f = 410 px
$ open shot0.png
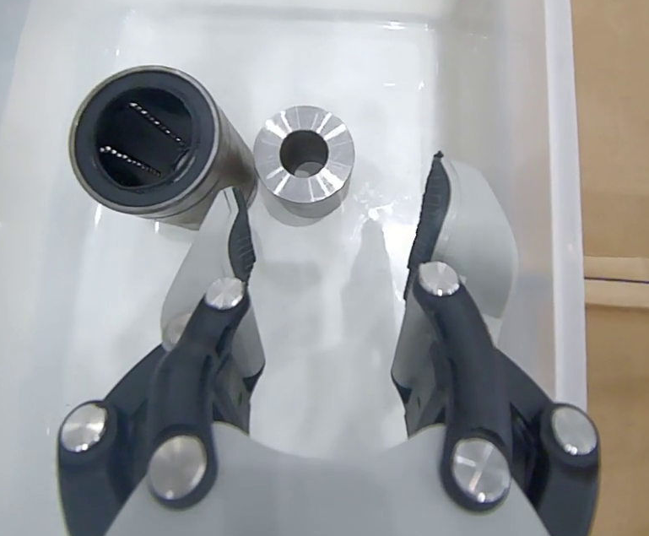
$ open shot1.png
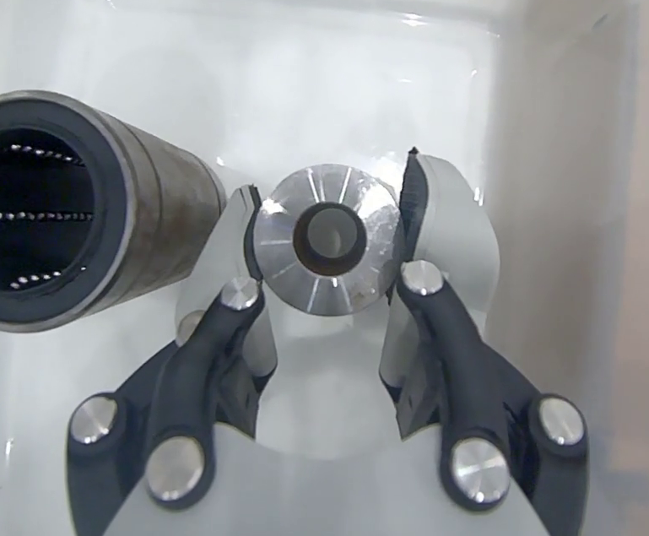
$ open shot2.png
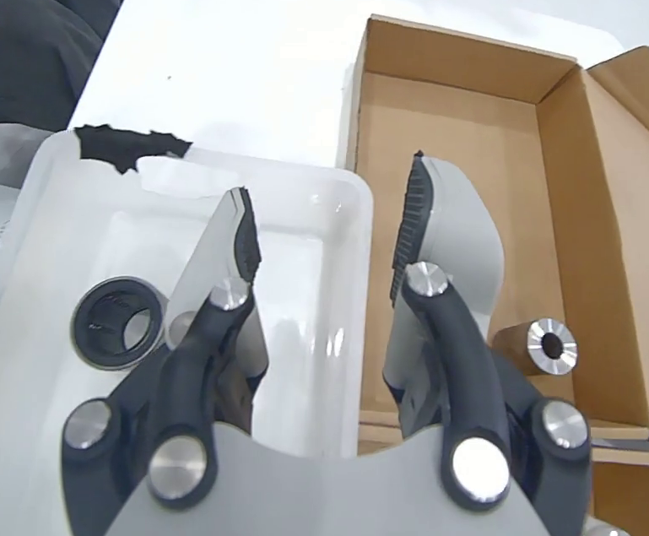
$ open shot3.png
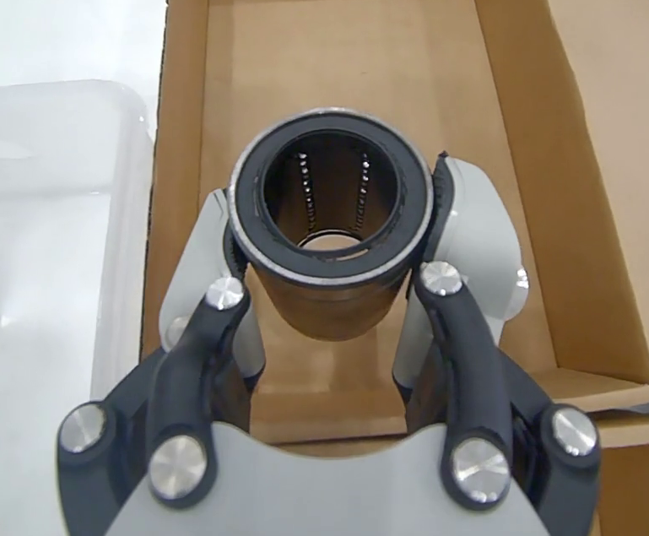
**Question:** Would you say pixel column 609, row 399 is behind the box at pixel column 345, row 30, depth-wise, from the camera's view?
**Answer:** nope

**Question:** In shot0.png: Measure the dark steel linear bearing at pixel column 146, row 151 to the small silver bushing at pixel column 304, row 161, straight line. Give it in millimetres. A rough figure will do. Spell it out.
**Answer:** sixty-three millimetres

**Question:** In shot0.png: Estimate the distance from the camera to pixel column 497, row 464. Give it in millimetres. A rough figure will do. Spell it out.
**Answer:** sixty-two millimetres

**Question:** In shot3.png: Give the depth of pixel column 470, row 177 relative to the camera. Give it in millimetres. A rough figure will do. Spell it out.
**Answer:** one hundred four millimetres

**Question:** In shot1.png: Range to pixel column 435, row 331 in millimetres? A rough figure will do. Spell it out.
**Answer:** eighty-two millimetres

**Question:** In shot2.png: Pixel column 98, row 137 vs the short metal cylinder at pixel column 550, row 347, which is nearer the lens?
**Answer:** pixel column 98, row 137

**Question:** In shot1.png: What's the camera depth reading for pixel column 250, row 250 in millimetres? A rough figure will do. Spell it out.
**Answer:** one hundred eight millimetres

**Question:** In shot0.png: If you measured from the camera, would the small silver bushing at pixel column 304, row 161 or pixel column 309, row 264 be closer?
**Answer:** the small silver bushing at pixel column 304, row 161

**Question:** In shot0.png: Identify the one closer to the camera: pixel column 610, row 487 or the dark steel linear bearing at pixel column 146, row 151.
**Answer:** the dark steel linear bearing at pixel column 146, row 151

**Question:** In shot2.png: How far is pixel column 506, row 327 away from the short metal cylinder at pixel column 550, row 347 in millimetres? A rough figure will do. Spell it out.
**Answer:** forty-seven millimetres

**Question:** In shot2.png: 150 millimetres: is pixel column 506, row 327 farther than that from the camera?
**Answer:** yep

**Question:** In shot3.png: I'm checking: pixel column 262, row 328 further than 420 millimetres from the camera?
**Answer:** nope

